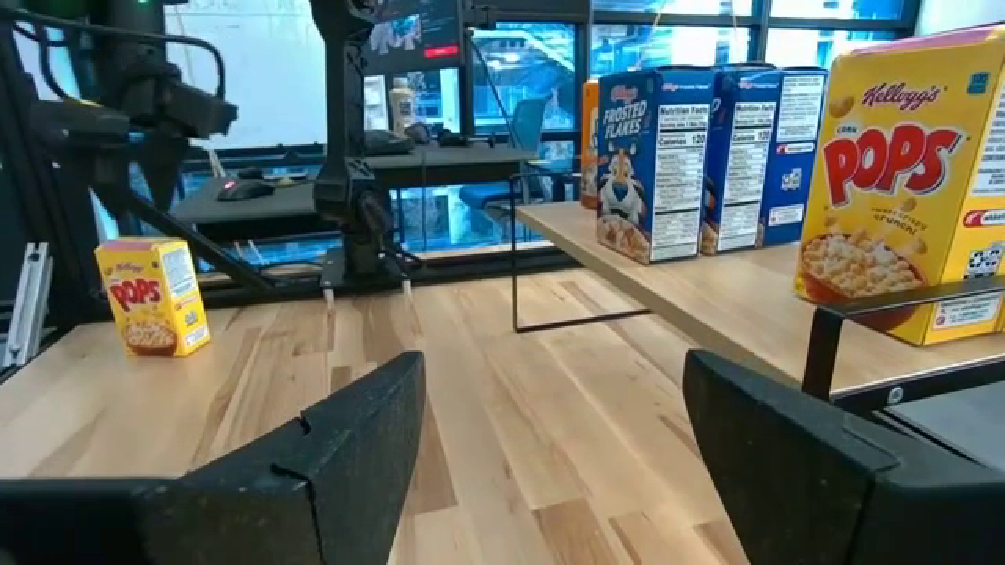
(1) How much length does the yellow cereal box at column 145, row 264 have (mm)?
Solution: 131
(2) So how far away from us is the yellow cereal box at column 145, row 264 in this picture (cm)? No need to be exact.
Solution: 51
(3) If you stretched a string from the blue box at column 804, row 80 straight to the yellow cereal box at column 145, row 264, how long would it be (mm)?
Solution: 605
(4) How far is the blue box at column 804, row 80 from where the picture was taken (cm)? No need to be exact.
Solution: 33
